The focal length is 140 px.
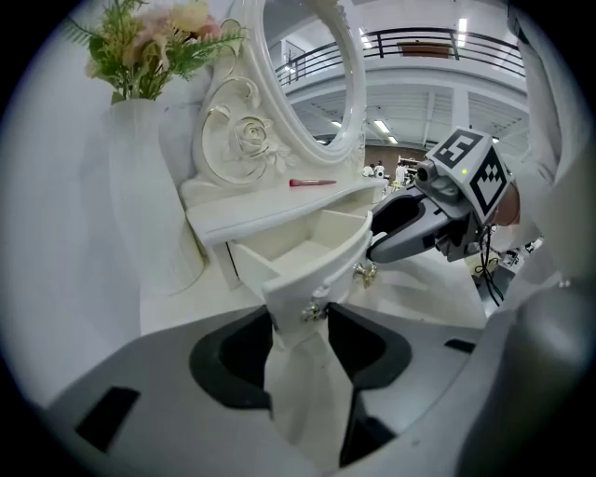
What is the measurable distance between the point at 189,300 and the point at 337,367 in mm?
182

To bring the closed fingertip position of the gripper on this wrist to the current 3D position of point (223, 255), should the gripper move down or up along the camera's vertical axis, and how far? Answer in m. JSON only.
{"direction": "up", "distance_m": 0.036}

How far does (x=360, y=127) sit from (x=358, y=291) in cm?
62.7

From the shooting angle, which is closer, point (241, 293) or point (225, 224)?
point (225, 224)

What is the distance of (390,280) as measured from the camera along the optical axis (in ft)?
0.577

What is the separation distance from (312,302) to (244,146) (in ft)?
0.760

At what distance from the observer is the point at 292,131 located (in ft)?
0.806

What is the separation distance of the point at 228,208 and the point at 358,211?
39.4cm

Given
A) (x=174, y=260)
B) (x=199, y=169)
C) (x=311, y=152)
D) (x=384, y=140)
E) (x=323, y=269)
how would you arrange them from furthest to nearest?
(x=384, y=140) > (x=311, y=152) > (x=199, y=169) > (x=174, y=260) > (x=323, y=269)

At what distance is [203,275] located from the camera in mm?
182

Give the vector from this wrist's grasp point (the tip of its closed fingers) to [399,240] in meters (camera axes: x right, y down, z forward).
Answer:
(0.101, -0.051, 0.021)

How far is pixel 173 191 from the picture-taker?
142 mm

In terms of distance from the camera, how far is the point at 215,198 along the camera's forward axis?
0.200m

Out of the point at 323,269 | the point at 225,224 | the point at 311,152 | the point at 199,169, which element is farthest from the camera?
the point at 311,152

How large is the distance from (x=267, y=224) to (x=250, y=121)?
0.190 meters

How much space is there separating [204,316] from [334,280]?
0.148 metres

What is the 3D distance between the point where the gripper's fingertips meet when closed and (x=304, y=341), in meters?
0.041

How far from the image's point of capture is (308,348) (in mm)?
106

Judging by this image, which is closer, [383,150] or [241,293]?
[241,293]

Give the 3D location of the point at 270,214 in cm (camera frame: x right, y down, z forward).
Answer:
(-2.7, -2.3, 13.5)

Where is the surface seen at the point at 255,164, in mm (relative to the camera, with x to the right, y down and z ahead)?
(-75, -132, 226)

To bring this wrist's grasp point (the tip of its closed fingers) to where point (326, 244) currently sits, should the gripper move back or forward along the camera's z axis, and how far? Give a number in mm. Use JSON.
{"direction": "forward", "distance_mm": 72}

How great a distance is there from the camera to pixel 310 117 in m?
3.019

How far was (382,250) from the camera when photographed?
0.142 metres

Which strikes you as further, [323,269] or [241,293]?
[241,293]

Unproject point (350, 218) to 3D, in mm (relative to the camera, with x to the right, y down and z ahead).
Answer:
(59, -22, 150)

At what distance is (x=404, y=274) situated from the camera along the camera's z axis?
0.608ft
